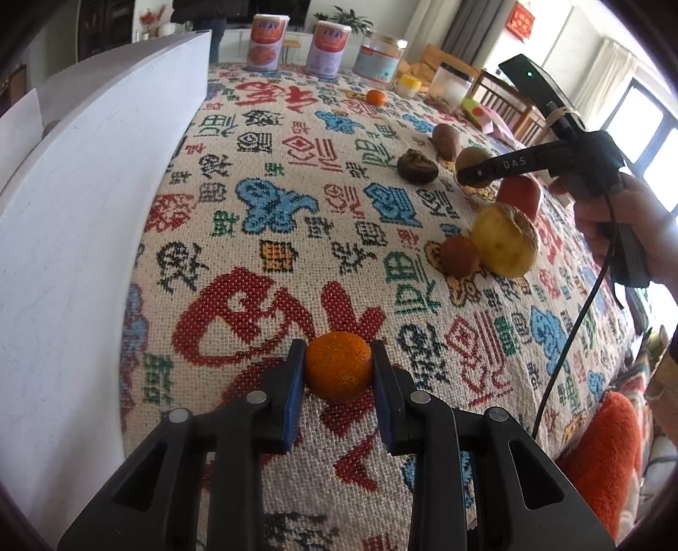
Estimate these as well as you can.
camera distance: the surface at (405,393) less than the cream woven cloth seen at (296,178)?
Yep.

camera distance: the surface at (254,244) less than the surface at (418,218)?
Yep.

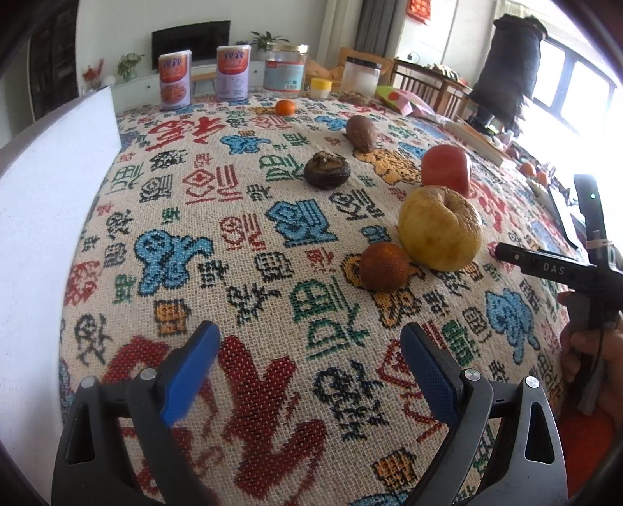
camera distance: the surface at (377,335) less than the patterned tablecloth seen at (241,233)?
Yep.

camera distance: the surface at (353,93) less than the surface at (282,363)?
Nope.

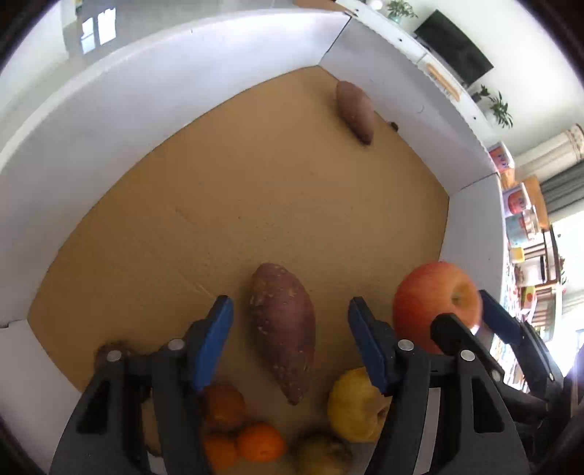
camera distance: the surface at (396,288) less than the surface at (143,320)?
Nope.

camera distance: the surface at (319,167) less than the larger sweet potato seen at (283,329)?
Nope.

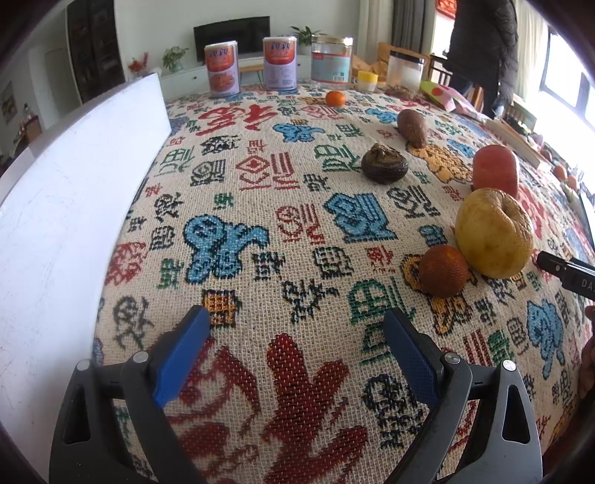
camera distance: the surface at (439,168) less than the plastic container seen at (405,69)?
Yep.

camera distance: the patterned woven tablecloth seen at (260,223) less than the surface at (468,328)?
Nope.

